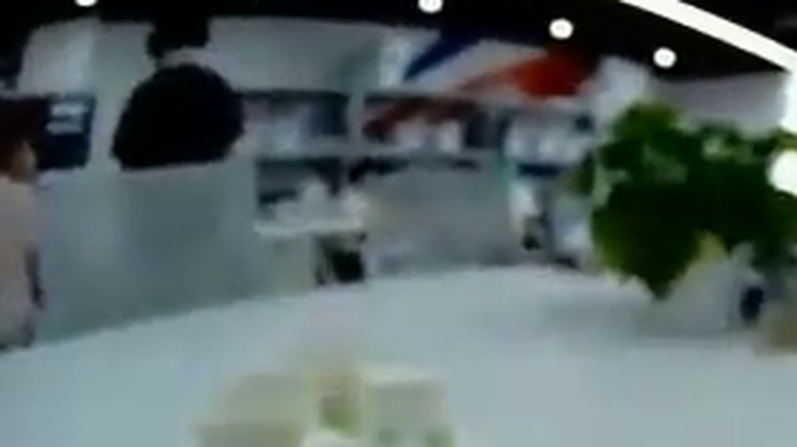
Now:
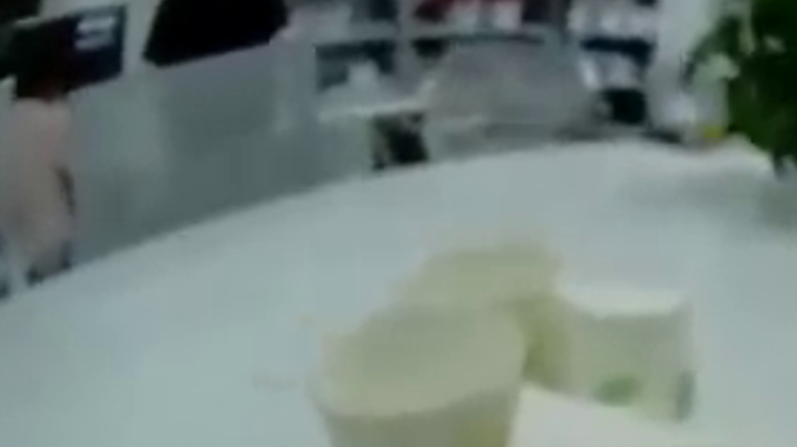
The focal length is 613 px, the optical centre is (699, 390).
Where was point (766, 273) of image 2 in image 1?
[598, 375]
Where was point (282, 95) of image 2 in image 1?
[232, 202]
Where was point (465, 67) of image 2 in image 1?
[406, 189]
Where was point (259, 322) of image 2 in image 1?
[189, 401]
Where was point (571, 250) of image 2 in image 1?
[442, 358]
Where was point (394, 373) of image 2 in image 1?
[248, 410]
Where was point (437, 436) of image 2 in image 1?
[263, 444]
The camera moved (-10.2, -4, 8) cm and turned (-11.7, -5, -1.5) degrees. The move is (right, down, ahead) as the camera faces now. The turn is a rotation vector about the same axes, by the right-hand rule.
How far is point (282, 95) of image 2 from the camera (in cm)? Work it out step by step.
Match in image 1: (232, 202)
Lens distortion: too large to triangulate
Depth ≈ 70.4 cm
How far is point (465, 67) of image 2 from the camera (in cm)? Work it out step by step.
Match in image 1: (406, 189)
Lens distortion: too large to triangulate
Depth ≈ 218.8 cm
